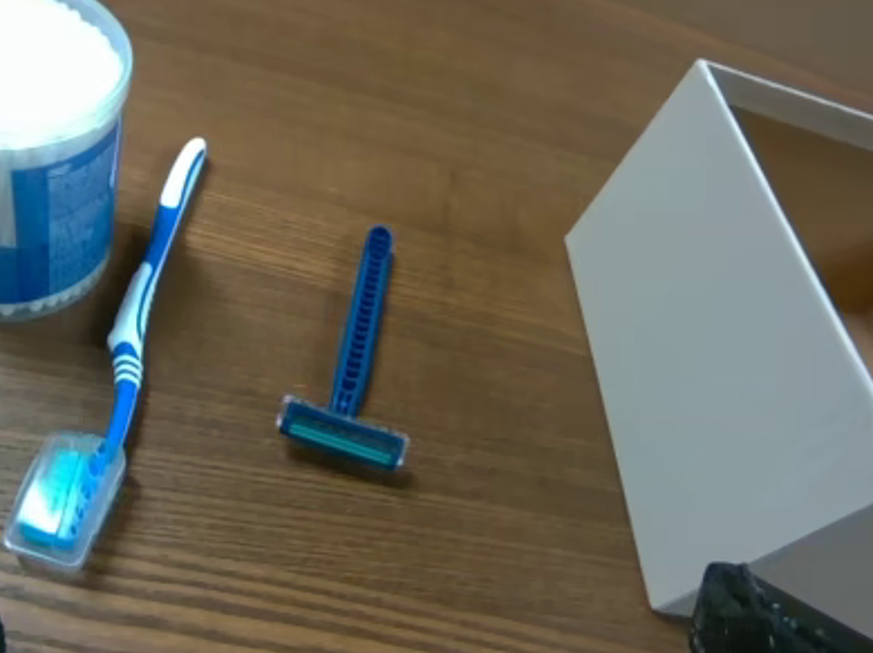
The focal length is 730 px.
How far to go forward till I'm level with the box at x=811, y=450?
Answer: 91 mm
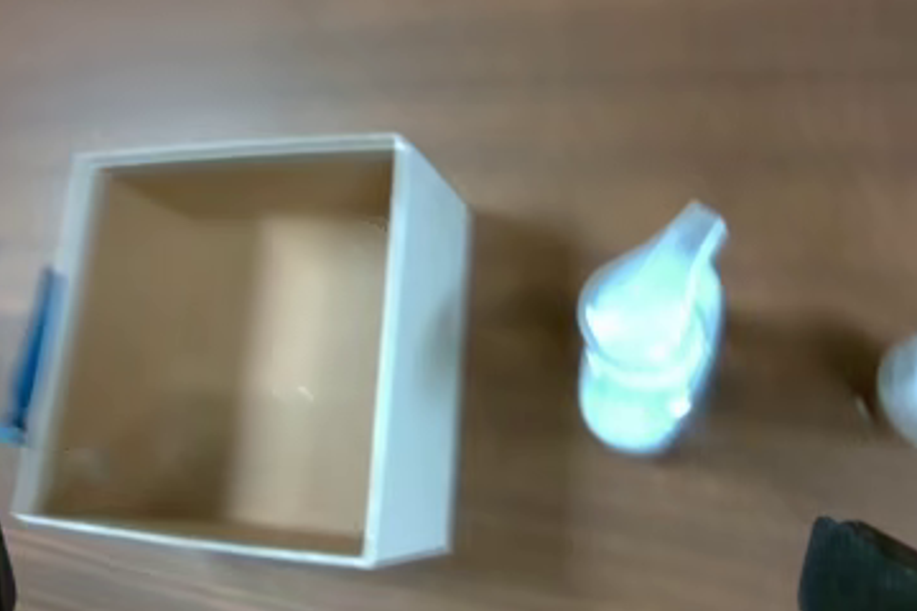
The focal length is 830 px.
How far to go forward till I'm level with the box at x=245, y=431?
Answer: 319 mm
